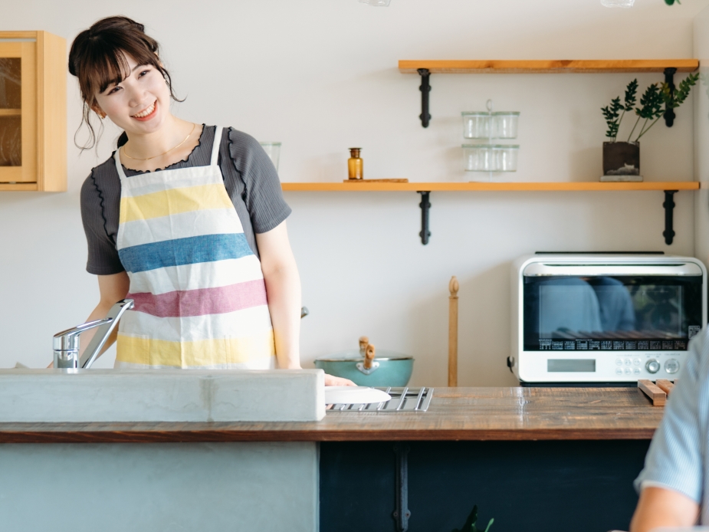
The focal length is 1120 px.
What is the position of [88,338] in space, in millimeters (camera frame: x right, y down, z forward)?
(-745, 206, 3290)

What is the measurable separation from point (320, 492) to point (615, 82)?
2.19 m

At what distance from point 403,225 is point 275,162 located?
51 centimetres

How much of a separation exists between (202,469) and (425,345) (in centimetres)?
188

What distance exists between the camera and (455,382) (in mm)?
3970

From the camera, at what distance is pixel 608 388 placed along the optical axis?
280 cm

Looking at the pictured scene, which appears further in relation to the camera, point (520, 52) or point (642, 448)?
point (520, 52)

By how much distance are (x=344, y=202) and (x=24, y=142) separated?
1.09 m

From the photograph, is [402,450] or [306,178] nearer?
[402,450]

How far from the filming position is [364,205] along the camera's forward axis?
4.06 metres

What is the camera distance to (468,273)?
13.2ft

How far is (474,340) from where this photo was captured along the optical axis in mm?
4006

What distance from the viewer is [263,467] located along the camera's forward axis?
2229 millimetres

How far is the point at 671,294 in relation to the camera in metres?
3.49

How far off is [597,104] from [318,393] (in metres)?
2.09

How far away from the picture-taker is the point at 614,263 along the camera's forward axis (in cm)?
349

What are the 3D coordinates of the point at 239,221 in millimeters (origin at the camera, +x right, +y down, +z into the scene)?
(-241, -94, 2436)

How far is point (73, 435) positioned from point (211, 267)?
473 mm

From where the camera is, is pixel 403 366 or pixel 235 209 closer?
pixel 235 209

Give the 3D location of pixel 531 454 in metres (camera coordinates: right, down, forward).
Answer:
(0.36, 0.39, 2.25)

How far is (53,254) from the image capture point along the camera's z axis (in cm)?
421
